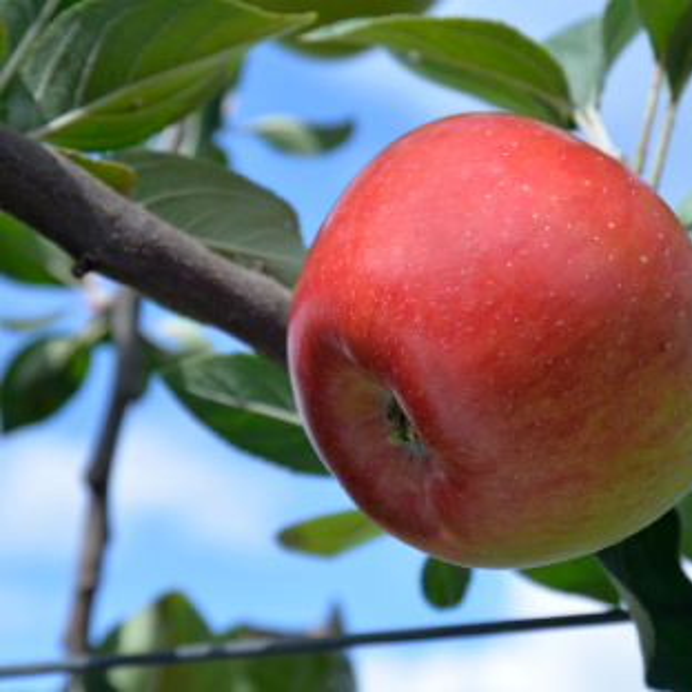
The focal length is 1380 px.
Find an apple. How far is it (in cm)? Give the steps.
Position in the image: (511, 344)
Endpoints: (373, 158), (644, 526)
Apparent size = sqrt((644 - 373)**2 + (526 - 158)**2) = 457 px
True size ~ 7.1 cm
Distance from the camera = focal length * true size / apparent size = 1380 * 7.1 / 457 = 21.4 cm
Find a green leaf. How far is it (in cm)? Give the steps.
Position in the image: (469, 60)
Endpoints: (304, 34), (568, 92)
Apparent size = sqrt((568 - 304)**2 + (92 - 34)**2) = 270 px
True size ~ 5.6 cm
Distance from the camera = focal length * true size / apparent size = 1380 * 5.6 / 270 = 28.6 cm
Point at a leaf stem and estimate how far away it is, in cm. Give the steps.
Position in the image: (648, 118)
Endpoints: (637, 174), (659, 63)
Apparent size = sqrt((659 - 637)**2 + (174 - 63)**2) = 113 px
True size ~ 2.4 cm
Distance from the camera = focal length * true size / apparent size = 1380 * 2.4 / 113 = 29.3 cm
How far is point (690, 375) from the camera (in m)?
0.216
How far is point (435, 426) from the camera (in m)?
0.211
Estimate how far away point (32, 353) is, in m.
0.431
